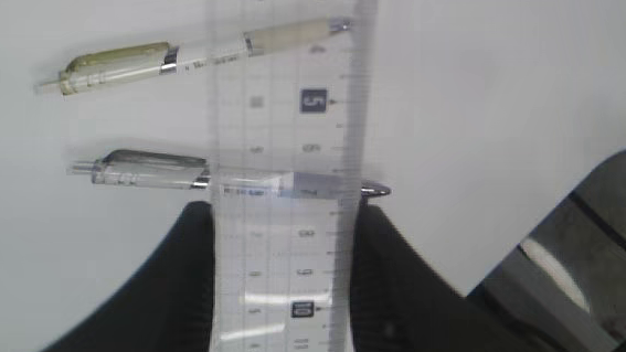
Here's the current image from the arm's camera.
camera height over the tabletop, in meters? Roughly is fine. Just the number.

0.25

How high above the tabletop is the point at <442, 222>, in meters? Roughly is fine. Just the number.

0.00

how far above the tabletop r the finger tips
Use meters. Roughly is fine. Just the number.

0.13

